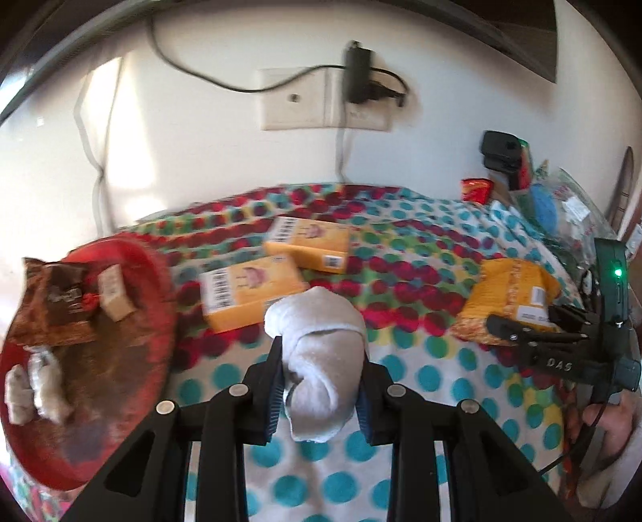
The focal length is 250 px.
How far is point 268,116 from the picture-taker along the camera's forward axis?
0.27m

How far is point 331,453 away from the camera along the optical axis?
0.13 meters

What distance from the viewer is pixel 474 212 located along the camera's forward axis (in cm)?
38.0

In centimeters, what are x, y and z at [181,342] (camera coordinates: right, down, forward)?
(-12.5, 7.1, 18.6)

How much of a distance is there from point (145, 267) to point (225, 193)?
155 millimetres

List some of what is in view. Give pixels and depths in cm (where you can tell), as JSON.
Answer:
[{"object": "brown packet", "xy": [60, 304]}, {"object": "dotted tablecloth", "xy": [422, 373], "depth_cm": 17.6}, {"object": "rolled white sock", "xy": [321, 333], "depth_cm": 9.8}, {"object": "red bowl", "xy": [132, 273], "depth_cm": 24.4}]

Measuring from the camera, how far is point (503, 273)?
20.0cm

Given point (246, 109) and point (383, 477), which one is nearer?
point (383, 477)

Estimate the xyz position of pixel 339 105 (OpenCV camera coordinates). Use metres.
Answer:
(0.024, -0.202, 0.272)

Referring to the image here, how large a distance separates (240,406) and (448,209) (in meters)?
0.42

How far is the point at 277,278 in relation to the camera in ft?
0.69

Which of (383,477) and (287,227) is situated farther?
(287,227)

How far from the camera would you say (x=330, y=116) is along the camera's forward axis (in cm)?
28.2

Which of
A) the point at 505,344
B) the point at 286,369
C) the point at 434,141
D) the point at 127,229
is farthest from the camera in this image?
the point at 434,141

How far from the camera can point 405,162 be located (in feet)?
1.17

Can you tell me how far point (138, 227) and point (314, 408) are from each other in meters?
0.37

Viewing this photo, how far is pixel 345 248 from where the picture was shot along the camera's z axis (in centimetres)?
24.2

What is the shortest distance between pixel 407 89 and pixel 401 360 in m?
0.34
